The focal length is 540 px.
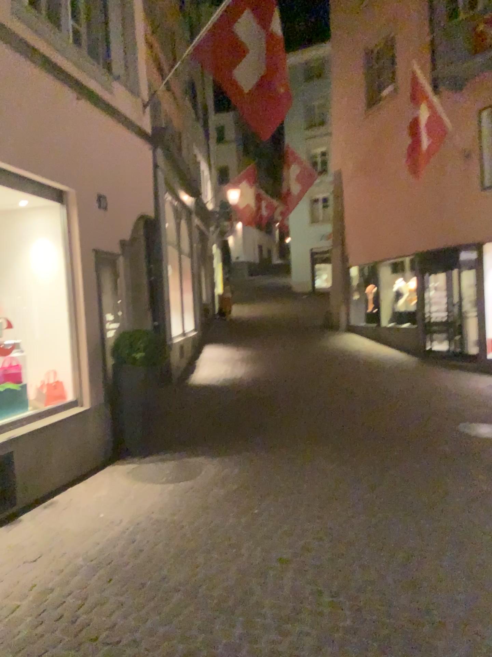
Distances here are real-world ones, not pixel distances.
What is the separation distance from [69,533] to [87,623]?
3.40 ft

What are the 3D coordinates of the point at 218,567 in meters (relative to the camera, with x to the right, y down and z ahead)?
(-0.16, 1.46, 3.24)

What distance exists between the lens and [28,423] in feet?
14.5

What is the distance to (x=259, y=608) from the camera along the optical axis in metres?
2.85

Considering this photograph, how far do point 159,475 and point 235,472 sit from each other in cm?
67

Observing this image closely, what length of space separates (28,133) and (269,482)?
138 inches

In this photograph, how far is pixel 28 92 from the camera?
444cm

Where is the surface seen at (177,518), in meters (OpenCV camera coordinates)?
(-0.49, 1.40, 3.87)

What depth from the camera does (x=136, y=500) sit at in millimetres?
4168

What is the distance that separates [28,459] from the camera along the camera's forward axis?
4324 millimetres

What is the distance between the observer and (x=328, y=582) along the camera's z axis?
3.12 m

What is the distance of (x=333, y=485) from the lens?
461 cm

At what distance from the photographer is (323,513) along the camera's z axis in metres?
4.05

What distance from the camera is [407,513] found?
4145 mm

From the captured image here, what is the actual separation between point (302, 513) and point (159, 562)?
122 centimetres

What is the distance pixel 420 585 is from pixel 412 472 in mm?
1908

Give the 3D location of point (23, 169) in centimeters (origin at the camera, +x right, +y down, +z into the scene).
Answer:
(-180, -123, 440)
